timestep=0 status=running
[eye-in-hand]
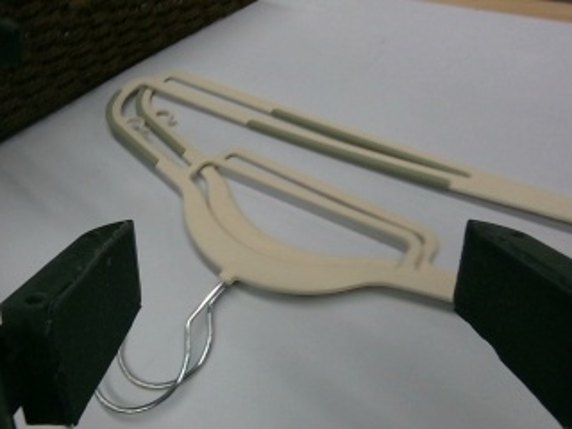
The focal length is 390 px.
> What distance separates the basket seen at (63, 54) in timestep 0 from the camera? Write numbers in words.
Thirty-two centimetres.
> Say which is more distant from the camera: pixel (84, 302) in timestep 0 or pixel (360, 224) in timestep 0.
Pixel (360, 224) in timestep 0.
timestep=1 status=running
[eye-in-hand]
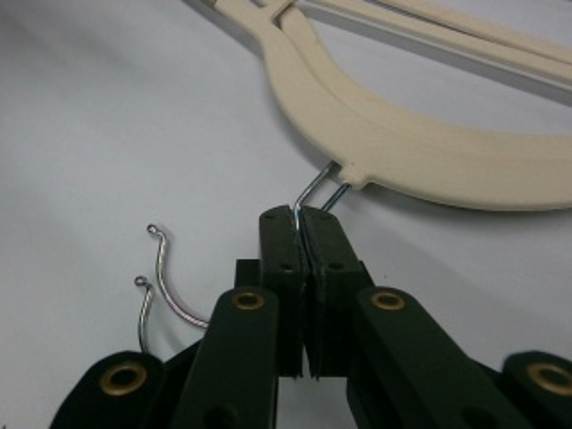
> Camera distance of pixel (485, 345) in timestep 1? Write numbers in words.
Ten centimetres.
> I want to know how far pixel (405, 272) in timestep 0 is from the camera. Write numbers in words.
Twenty centimetres.
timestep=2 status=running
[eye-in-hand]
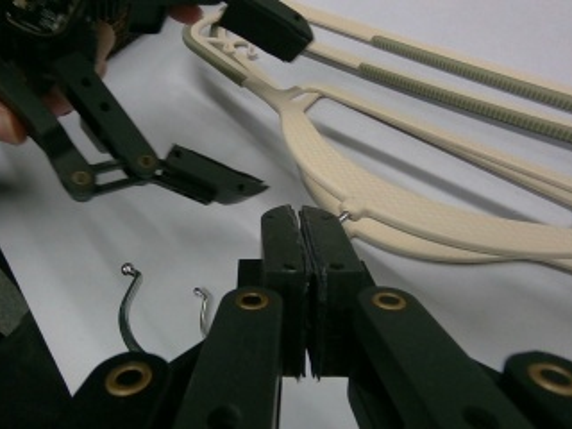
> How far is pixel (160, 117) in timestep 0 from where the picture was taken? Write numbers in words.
Thirty-two centimetres.
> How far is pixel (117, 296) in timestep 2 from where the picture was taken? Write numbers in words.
Nineteen centimetres.
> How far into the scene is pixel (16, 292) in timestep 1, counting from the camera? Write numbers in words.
Thirteen centimetres.
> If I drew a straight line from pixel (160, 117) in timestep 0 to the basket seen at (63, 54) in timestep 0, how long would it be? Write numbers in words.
Ten centimetres.
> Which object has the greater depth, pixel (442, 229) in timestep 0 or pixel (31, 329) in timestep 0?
Pixel (442, 229) in timestep 0.
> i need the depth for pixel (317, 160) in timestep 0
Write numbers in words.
Twenty-seven centimetres.
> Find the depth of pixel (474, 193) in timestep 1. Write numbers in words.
Eleven centimetres.
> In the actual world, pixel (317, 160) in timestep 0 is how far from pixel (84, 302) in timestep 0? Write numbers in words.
Twenty-one centimetres.
